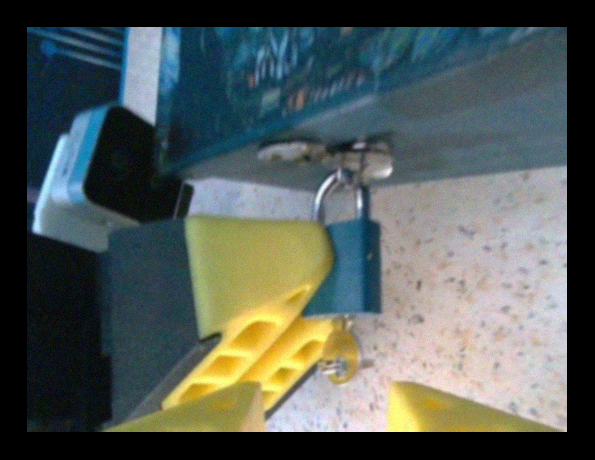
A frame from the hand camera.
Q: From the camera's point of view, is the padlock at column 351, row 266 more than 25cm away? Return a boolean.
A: false
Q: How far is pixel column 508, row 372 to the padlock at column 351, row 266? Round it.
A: 6cm
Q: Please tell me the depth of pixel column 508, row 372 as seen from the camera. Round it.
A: 12cm
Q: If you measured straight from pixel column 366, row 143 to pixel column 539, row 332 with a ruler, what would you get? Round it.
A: 7cm
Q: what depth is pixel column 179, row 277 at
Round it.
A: 11cm
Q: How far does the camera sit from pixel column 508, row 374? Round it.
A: 12cm
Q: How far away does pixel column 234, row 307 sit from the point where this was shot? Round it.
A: 10cm
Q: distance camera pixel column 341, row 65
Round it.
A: 8cm
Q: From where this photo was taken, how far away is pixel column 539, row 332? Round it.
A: 11cm
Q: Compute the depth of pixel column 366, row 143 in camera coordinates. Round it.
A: 10cm
